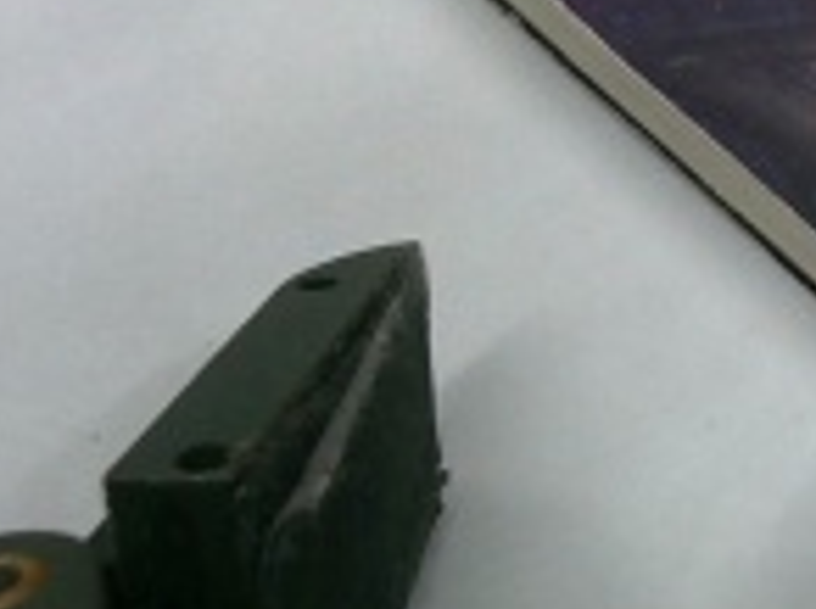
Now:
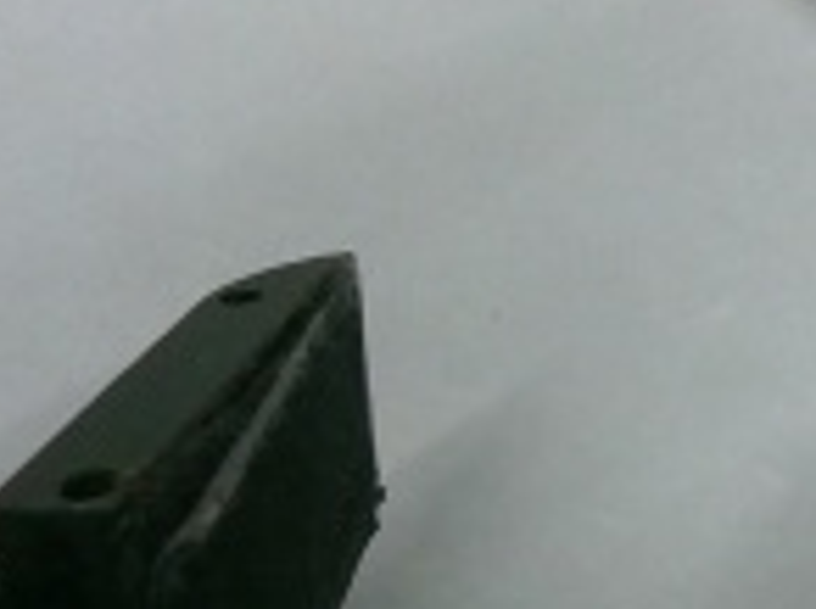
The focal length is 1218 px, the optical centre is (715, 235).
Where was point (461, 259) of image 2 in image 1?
[56, 376]
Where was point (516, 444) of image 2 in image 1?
hidden
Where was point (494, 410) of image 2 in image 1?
hidden
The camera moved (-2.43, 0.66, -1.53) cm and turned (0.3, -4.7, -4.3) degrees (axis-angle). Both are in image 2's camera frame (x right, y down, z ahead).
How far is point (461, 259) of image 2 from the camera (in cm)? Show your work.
Match in image 1: (56, 376)
Lens distortion: small
With the camera's turn undone = (56, 376) rotated by (-0.3, 4.7, 4.3) degrees = (171, 333)
Shift in x = 171 − 461 = -290 px
Pixels from centre = 171 − 715 = -544 px
Depth = (focal length × move right − pixels from centre × move ahead) ÷ shift = (1218 × (-2.43) − (-544) × (-1.53)) ÷ (-290) = (-2959.74 − 832.32) ÷ (-290) = -3792.06 ÷ (-290) = 13.1 cm
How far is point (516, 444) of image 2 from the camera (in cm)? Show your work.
Match in image 1: hidden, so can't triangulate
Depth by eye ≈ 11.9 cm
